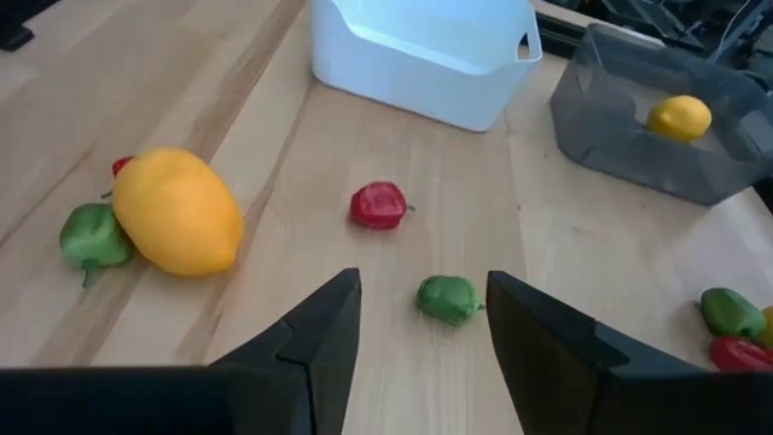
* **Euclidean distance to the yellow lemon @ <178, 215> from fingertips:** 136 millimetres
